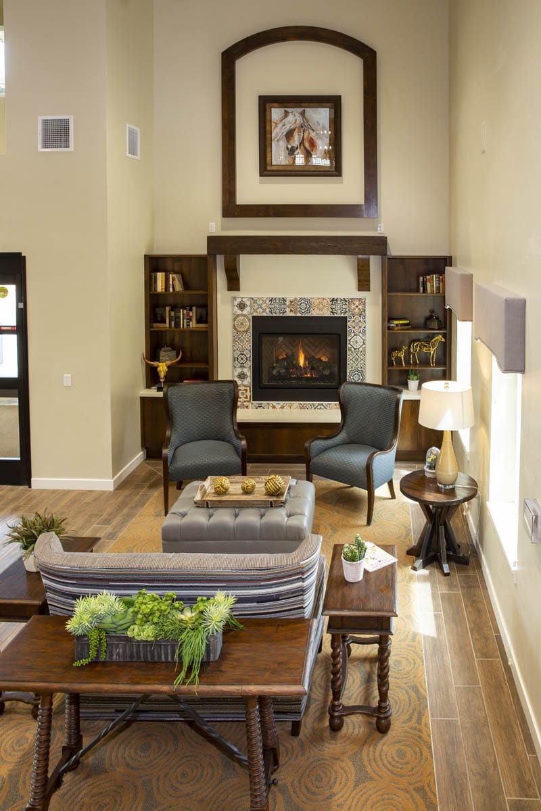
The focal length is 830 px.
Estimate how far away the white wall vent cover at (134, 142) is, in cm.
810.9
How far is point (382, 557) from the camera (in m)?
4.363
